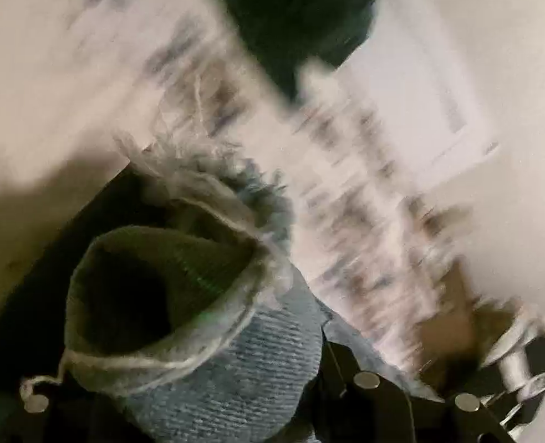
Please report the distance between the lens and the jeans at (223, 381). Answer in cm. 7.6 cm
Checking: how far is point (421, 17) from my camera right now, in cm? 105.6 cm
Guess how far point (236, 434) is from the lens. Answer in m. 0.077 m
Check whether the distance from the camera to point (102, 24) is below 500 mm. Yes
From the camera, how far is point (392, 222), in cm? 113.6 cm
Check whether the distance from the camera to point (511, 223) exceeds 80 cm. Yes
